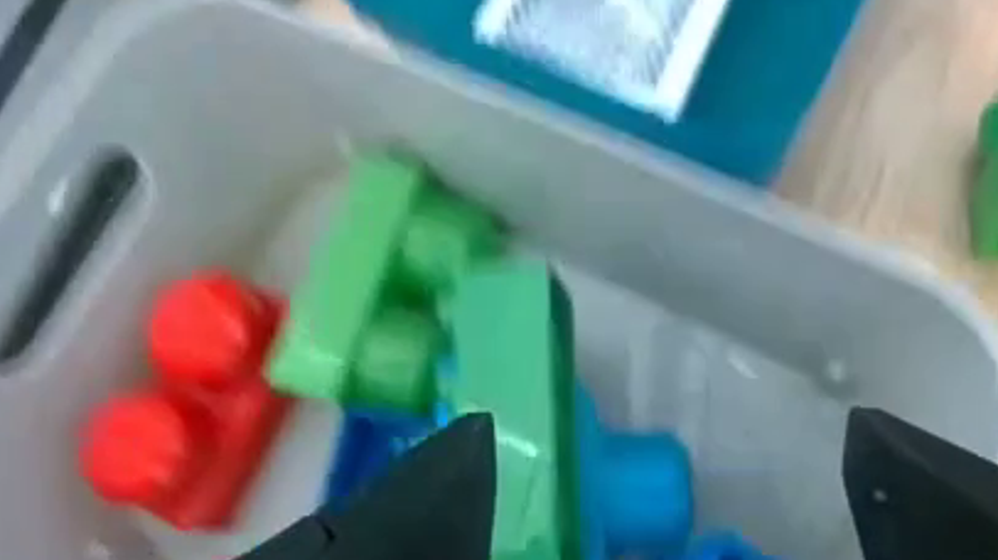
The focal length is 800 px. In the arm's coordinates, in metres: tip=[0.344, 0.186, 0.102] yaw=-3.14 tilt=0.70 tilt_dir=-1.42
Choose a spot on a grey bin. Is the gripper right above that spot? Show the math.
Grey bin: pixel (878, 327)
Where the gripper would land: (678, 489)
Gap right in the picture ≈ 0.042 m
Gap up in the picture ≈ 0.028 m
Picture right, in the arm's axes = (cos(yaw), sin(yaw)) = (cos(-3.14), sin(-3.14)) = (-1.000, -0.002)
Picture up, in the arm's axes = (-sin(yaw), cos(yaw)) = (0.002, -1.000)
Move = gap right × picture right + gap up × picture up = 0.042 × (-1.000, -0.002) + 0.028 × (0.002, -1.000) = (-0.042, -0.028) m
Target = tip + move = (0.344, 0.186) + (-0.042, -0.028) = (0.302, 0.158) m
Length of the move = √((-0.042)² + (-0.028)²) = 0.050 m
Lined up (within 0.02 m)? 0.050 ≥ 0.02, so no
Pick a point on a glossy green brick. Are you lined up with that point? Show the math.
Glossy green brick: pixel (524, 426)
Where the gripper would land: (678, 489)
Gap right in the picture ≈ -0.026 m
Gap up in the picture ≈ 0.008 m
Picture right, in the arm's axes = (cos(yaw), sin(yaw)) = (cos(-3.14), sin(-3.14)) = (-1.000, -0.002)
Picture up, in the arm's axes = (-sin(yaw), cos(yaw)) = (0.002, -1.000)
Move = gap right × picture right + gap up × picture up = -0.026 × (-1.000, -0.002) + 0.008 × (0.002, -1.000) = (0.026, -0.008) m
Target = tip + move = (0.344, 0.186) + (0.026, -0.008) = (0.370, 0.178) m
Length of the move = √(0.026² + (-0.008)²) = 0.027 m
Lined up (within 0.02 m)? 0.027 ≥ 0.02, so no
